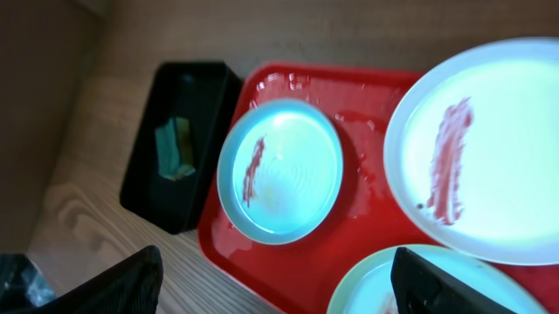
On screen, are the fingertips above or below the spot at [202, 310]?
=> Above
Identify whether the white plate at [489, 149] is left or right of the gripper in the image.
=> Right
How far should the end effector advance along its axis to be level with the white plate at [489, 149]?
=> Roughly 0.163 m
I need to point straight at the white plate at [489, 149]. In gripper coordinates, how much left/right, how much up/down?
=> 0.192 m to the right, 0.029 m down
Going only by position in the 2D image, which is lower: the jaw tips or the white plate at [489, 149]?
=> The jaw tips
